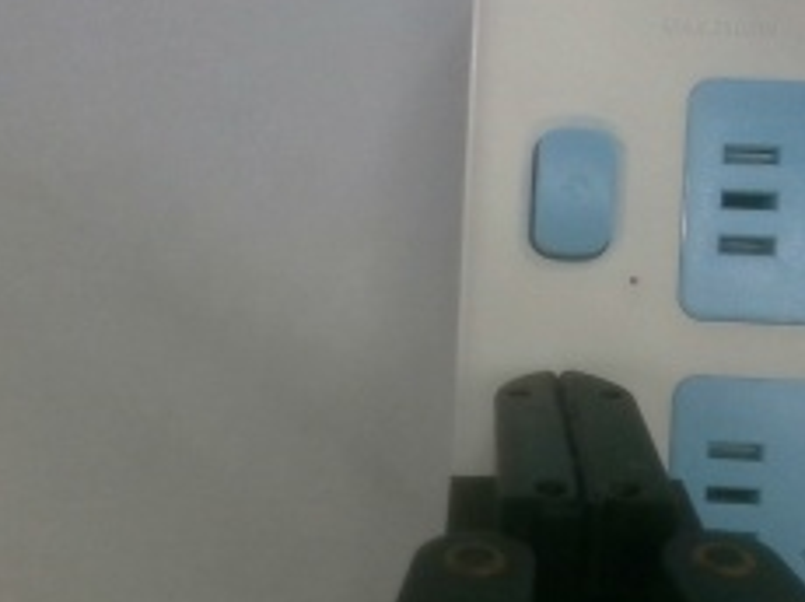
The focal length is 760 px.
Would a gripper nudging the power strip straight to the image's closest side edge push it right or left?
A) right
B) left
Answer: A
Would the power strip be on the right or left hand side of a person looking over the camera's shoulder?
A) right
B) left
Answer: A
